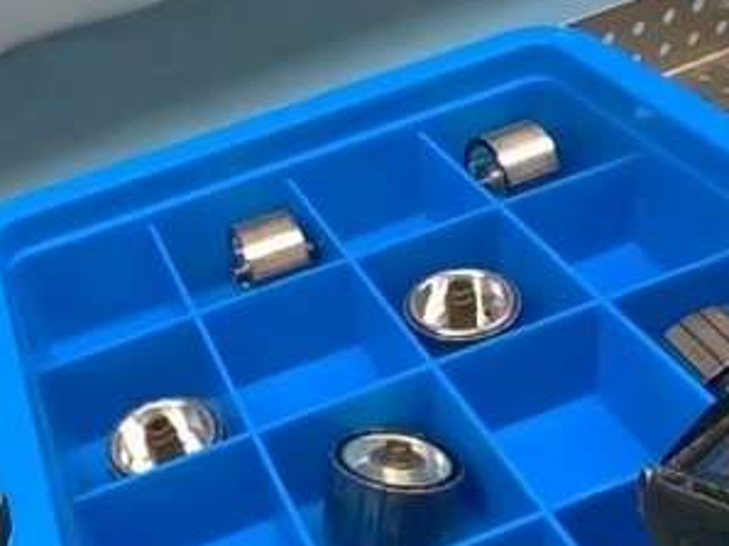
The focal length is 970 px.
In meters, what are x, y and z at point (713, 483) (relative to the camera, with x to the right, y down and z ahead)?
(0.033, 0.020, 0.095)

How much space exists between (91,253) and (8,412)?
0.289 feet

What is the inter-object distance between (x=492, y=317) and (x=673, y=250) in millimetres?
74

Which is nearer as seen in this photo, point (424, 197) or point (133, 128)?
point (424, 197)

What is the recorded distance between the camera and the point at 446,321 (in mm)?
294

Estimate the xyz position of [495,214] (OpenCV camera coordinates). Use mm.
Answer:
(40, -18, 316)

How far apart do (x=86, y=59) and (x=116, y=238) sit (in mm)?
251

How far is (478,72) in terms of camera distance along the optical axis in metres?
0.359

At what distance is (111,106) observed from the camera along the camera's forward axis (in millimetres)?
493

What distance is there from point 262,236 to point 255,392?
0.052 metres

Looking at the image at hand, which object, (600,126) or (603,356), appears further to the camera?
(600,126)

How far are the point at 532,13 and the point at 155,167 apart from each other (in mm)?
266

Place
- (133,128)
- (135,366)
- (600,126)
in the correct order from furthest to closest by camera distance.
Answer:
(133,128) > (600,126) > (135,366)

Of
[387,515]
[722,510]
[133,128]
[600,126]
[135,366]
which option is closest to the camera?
[722,510]

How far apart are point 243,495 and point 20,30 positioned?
15.65 inches

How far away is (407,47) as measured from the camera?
0.505 m

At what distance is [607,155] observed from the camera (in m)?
0.347

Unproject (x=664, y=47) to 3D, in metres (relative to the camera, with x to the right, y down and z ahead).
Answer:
(0.126, -0.094, 0.444)

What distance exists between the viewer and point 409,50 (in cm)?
50.3

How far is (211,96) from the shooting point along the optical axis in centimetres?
48.9

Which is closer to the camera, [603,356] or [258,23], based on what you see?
[603,356]

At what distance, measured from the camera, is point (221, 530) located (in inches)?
10.41

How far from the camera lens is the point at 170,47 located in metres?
0.538
